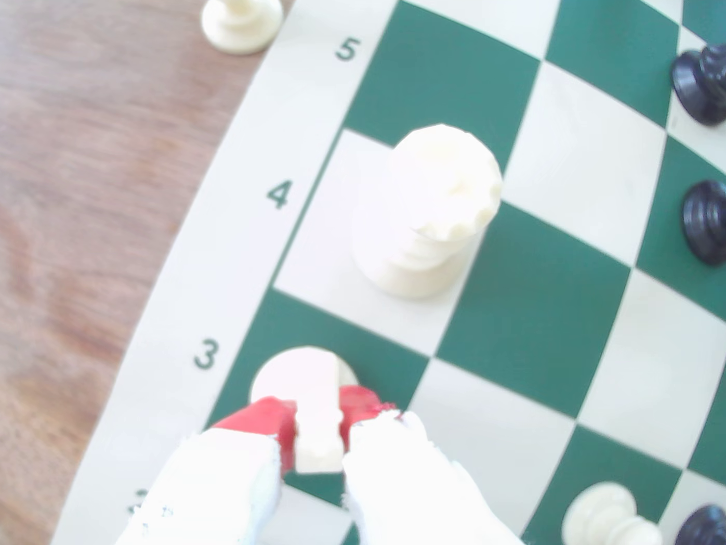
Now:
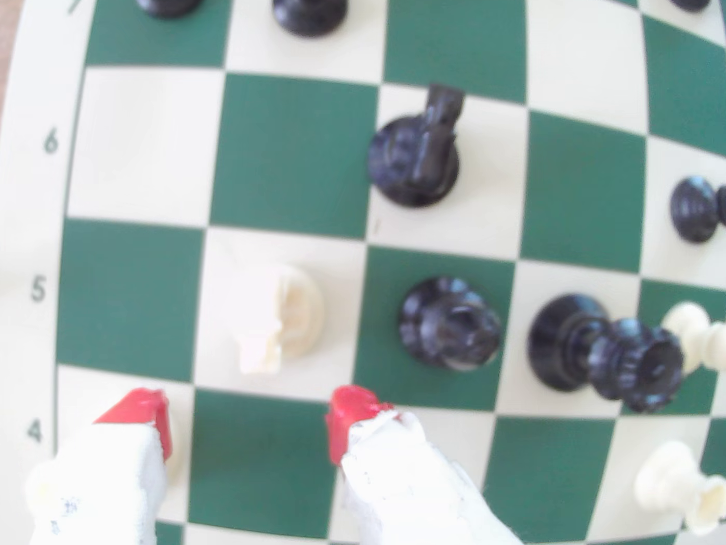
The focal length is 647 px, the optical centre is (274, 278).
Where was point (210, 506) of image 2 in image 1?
[467, 347]
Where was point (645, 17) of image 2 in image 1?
out of view
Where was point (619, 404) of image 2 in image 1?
out of view
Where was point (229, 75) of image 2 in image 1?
out of view
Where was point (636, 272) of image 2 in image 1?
out of view
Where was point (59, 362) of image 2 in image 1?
[347, 130]
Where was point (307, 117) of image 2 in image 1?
[632, 16]
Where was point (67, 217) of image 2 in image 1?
out of view
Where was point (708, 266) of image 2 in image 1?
out of view
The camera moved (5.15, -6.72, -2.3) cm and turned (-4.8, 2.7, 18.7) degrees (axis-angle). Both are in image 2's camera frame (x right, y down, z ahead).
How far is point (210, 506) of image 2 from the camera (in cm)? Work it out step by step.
In image 1: (467, 347)
Lens distortion: too large to triangulate
Depth ≈ 15.4 cm
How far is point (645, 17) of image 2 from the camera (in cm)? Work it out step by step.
In image 1: out of view, so can't triangulate
Depth ≈ 13.8 cm
